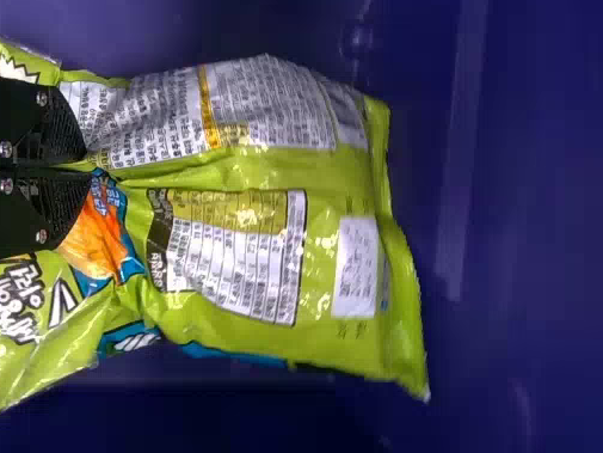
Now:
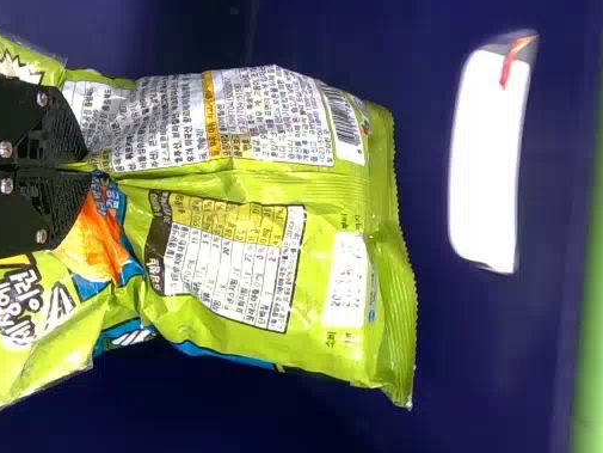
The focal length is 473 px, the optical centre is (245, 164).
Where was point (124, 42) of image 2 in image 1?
out of view
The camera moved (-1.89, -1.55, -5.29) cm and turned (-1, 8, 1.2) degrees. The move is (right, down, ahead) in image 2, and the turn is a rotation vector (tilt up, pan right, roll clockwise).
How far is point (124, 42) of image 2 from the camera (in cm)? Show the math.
Match in image 1: out of view, so can't triangulate
Estimated depth ~ 28.6 cm
